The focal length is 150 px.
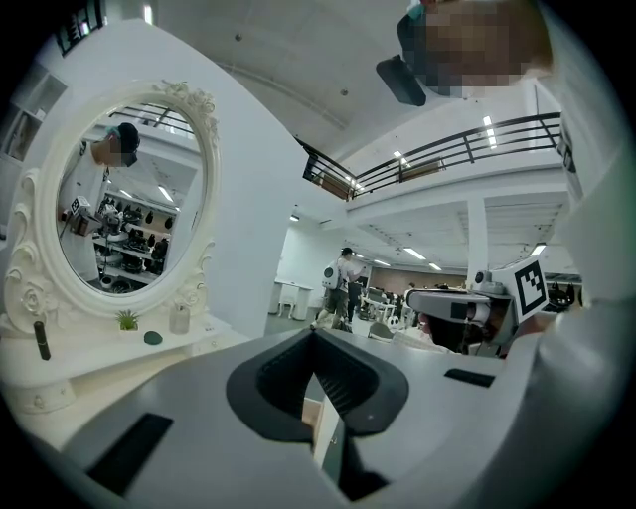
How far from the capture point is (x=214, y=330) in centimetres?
45.4

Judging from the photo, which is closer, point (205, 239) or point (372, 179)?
point (205, 239)

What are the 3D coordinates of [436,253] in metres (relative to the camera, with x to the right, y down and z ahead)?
(3.954, -0.064, 4.105)

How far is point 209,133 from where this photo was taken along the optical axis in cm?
36.4

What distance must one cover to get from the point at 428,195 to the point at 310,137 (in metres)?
4.266

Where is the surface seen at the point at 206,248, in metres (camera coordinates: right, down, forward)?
(-0.421, -0.027, 0.504)

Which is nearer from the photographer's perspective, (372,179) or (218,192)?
(218,192)

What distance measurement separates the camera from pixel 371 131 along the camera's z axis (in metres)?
3.197

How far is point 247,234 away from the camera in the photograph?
2.706 feet

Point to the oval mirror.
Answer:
[130,214]

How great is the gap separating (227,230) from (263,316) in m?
0.591

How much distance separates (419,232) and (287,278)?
347.1cm

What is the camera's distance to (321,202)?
306.9 centimetres

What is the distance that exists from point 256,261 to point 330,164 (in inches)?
134.08

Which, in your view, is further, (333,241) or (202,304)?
(333,241)

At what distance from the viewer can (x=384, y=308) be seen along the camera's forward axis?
206.53 inches

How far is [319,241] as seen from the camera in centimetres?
422.5

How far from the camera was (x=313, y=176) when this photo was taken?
307.8cm
